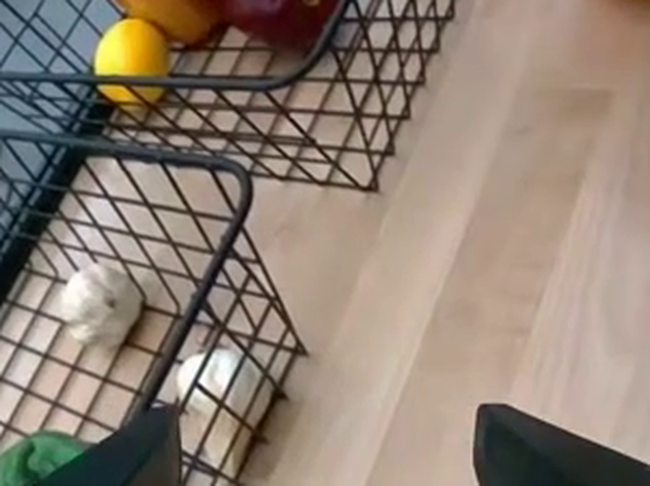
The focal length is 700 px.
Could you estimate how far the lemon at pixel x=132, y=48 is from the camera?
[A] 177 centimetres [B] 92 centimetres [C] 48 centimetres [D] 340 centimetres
[C] 48 centimetres
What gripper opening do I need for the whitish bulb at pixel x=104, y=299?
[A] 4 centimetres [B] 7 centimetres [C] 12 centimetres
[A] 4 centimetres
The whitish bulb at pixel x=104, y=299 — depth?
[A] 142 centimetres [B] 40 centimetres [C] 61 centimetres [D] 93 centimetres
[B] 40 centimetres
